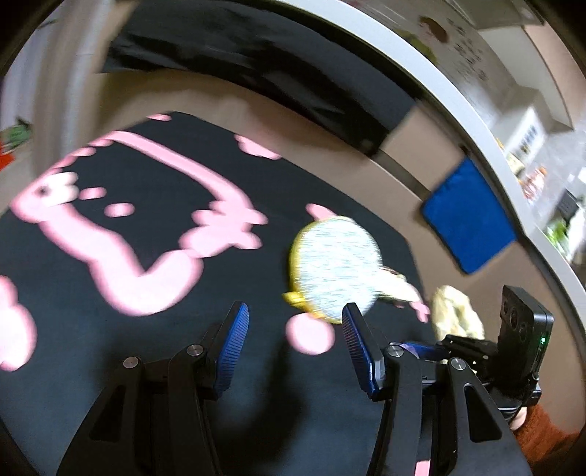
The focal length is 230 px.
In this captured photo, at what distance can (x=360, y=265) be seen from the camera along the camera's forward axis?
0.231 metres

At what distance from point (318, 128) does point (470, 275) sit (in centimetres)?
63.9

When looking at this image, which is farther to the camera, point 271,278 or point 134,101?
point 134,101

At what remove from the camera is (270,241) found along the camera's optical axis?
24.7 cm

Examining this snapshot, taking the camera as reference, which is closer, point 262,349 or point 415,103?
point 262,349

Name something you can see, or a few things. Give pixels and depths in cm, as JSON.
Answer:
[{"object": "blue cloth", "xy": [469, 220], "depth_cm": 44.4}, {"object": "beige floor", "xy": [366, 183], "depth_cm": 43.8}]

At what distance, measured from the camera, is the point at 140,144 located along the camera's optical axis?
0.238 m

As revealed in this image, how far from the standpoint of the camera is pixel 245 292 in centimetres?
18.8

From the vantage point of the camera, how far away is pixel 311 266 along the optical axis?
20.6 centimetres

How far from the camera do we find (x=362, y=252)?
0.237 m

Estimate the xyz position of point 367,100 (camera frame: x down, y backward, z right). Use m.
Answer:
(-0.242, -0.299, 0.121)

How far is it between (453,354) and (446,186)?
0.374 meters

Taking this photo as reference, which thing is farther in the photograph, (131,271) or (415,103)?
(415,103)

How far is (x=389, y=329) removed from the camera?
25.0cm

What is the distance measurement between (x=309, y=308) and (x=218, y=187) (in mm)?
180

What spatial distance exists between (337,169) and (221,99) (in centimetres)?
27.1

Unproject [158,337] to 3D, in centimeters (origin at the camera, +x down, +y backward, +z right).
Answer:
(6.2, -12.5, -9.2)

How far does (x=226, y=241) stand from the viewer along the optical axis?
0.705ft
